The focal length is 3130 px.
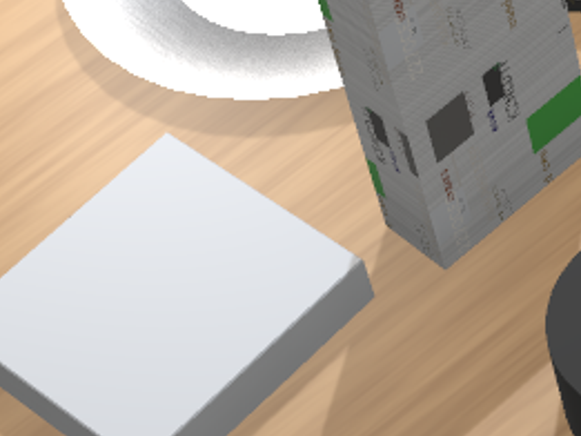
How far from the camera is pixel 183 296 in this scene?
134.3 centimetres

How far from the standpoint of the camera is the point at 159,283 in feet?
4.430

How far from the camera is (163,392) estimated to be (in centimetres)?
131.2

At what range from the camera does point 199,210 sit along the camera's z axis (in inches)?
54.02

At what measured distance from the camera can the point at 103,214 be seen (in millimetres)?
1382

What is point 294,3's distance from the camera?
1.472 meters

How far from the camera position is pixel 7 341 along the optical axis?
1.348 meters
